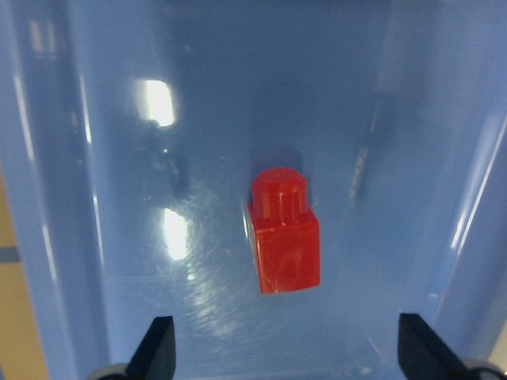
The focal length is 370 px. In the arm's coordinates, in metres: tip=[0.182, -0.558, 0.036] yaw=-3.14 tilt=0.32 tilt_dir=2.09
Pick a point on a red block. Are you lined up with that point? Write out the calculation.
Red block: pixel (283, 222)
Where the gripper would land: (275, 297)
Error right in the image ≈ 0.005 m
Error up in the image ≈ 0.038 m
Image right, in the arm's axes = (cos(yaw), sin(yaw)) = (cos(-3.14), sin(-3.14)) = (-1.000, -0.002)
Image up, in the arm's axes = (-sin(yaw), cos(yaw)) = (0.002, -1.000)
Move = error right · image right + error up · image up = 0.005 · (-1.000, -0.002) + 0.038 · (0.002, -1.000) = (-0.005, -0.038) m
Target = tip + move = (0.182, -0.558) + (-0.005, -0.038) = (0.177, -0.596) m
Length of the move = √((-0.005)² + (-0.038)²) = 0.038 m
Lined up (within 0.02 m)? 0.038 ≥ 0.02, so no
